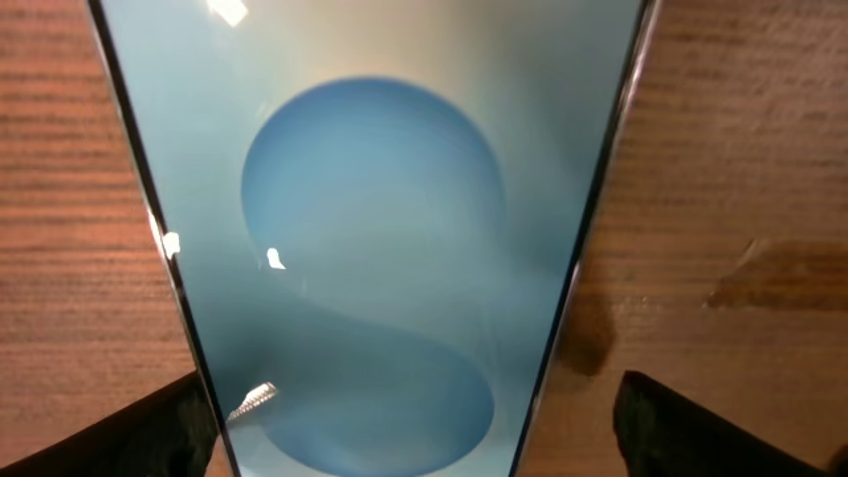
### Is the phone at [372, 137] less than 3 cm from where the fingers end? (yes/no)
No.

